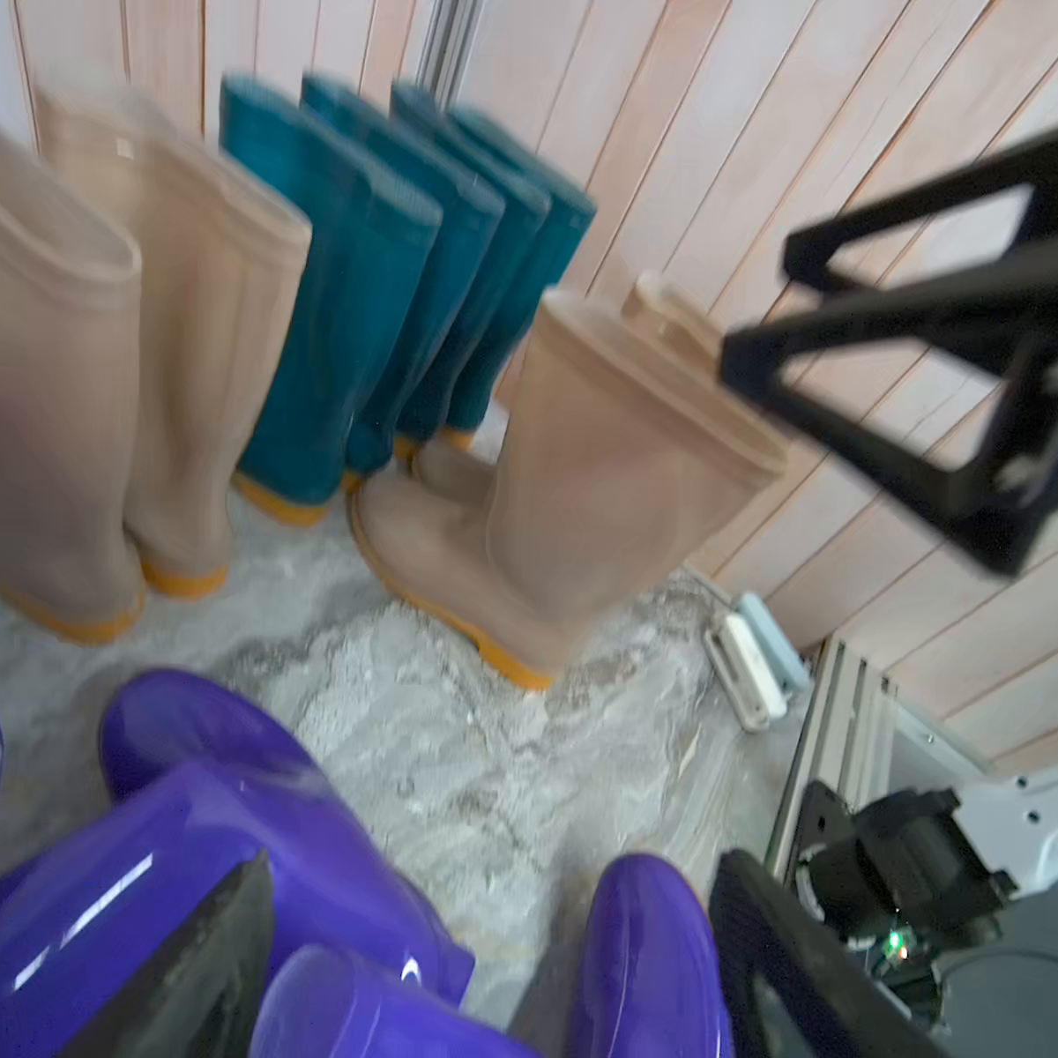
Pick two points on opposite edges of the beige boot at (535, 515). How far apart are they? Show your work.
Actual size ≈ 26.1 cm
Opposite edges: (439, 617), (684, 361)
Size in the image = sqrt((684 - 439)^2 + (617 - 361)^2) = 354 px
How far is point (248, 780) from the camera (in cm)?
24.4
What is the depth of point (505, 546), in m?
0.436
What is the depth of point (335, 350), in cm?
40.1
